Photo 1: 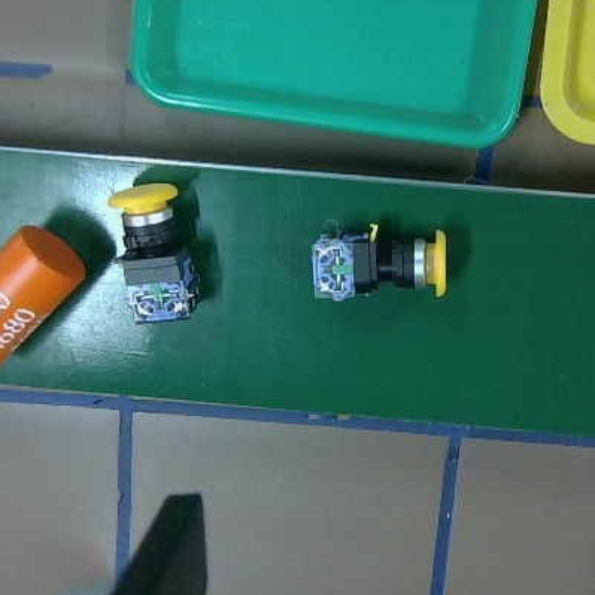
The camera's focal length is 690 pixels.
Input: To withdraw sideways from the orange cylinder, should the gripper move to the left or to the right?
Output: right
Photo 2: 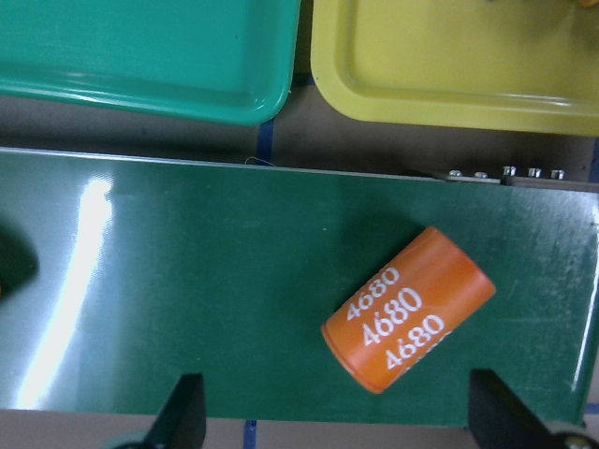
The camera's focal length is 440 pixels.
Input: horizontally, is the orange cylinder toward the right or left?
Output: right
